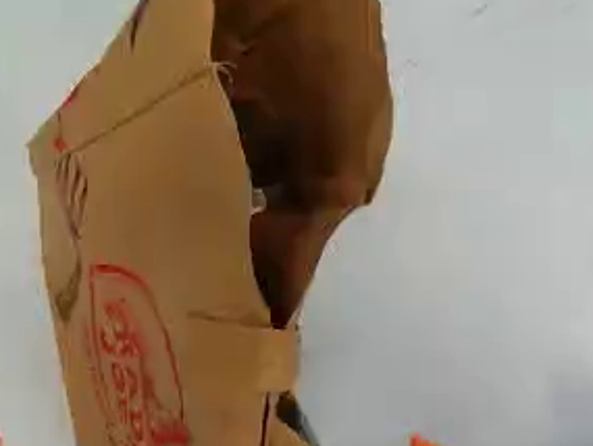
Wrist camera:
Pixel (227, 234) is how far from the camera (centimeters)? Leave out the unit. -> 15.1
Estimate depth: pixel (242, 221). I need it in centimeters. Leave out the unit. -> 14.7
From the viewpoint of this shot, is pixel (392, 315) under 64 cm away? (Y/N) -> Y
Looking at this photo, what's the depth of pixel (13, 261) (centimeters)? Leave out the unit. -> 41.1
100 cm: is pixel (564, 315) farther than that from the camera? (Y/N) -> N
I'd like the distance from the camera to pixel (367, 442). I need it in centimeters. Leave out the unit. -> 48.0
